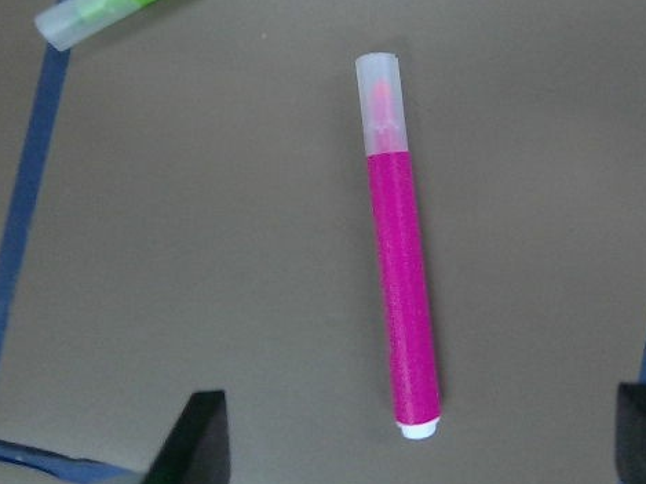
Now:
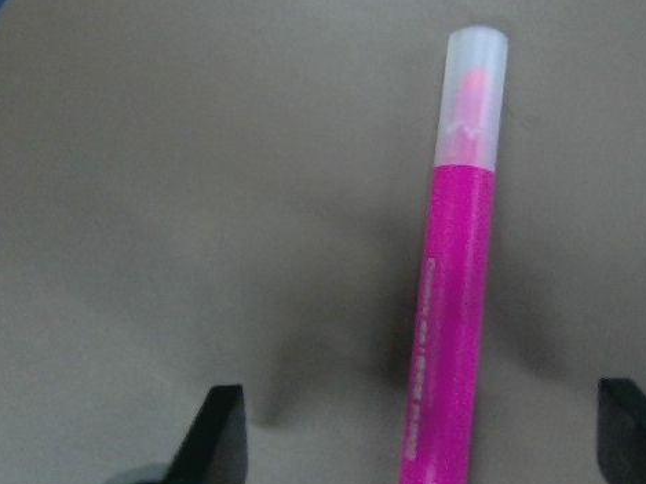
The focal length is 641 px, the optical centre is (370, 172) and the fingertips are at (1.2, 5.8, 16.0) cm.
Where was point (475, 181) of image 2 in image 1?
[392, 162]
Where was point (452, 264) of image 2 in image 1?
[390, 228]
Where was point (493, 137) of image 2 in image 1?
[401, 127]
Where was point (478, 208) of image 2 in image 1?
[400, 182]
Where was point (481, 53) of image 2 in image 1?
[378, 70]
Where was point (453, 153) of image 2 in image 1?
[374, 146]
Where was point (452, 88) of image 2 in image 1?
[364, 100]
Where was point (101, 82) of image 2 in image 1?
[131, 159]
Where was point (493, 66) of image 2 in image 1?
[389, 78]
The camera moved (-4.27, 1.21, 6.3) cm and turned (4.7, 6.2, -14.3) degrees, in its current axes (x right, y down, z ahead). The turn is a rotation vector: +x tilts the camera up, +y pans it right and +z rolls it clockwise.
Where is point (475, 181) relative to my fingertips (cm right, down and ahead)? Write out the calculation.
In image 1: (392, 162)
Lens distortion: small
Corrected for the turn = (392, 162) rotated by (-4.7, -6.2, 14.3) degrees = (318, 211)
Disparity in x = 318 - 475 = -157 px
Pixels from centre = 318 - 370 = -52 px
Depth = (focal length × move right - pixels from centre × move ahead) / disparity = (641 × (-4.27) - (-52) × 6.3) / (-157) = (-2737.07 - (-327.6)) / (-157) = -2409.47 / (-157) = 15.3 cm
Right of the camera = (x - centre x) × depth / focal length = (475 - 370) × 15.3 / 641 = 2.5 cm
Down from the camera = (y - centre y) × depth / focal length = (181 - 172) × 15.3 / 641 = 0.2 cm
From the fingertips = (right, down, depth) - fingertips = (2.5, 0.2, 15.3) - (1.2, 5.8, 16.0) = (1.3, -5.6, -0.7) cm
Between the fingers? no
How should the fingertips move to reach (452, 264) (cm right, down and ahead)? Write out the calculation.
In image 1: (390, 228)
Lens distortion: small
Corrected for the turn = (390, 228) rotated by (-4.7, -6.2, 14.3) degrees = (300, 276)
Disparity in x = 300 - 452 = -152 px
Pixels from centre = 300 - 370 = -70 px
Depth = (focal length × move right - pixels from centre × move ahead) / disparity = (641 × (-4.27) - (-70) × 6.3) / (-152) = (-2737.07 - (-441)) / (-152) = -2296.07 / (-152) = 15.1 cm
Right of the camera = (x - centre x) × depth / focal length = (452 - 370) × 15.1 / 641 = 1.9 cm
Down from the camera = (y - centre y) × depth / focal length = (264 - 172) × 15.1 / 641 = 2.2 cm
From the fingertips = (right, down, depth) - fingertips = (1.9, 2.2, 15.1) - (1.2, 5.8, 16.0) = (0.7, -3.6, -0.9) cm
Between the fingers? no
